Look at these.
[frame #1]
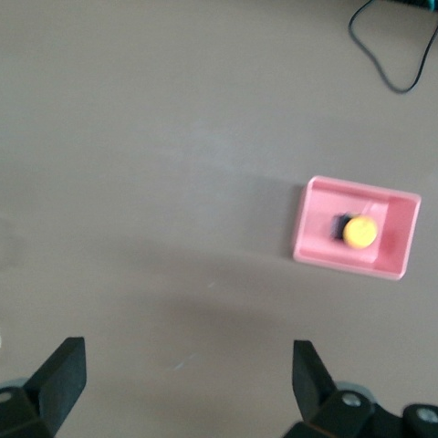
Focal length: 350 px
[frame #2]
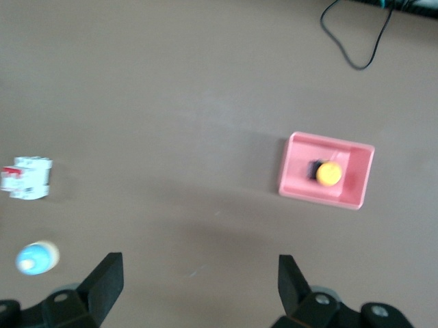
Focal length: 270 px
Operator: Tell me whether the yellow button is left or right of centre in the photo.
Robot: Right
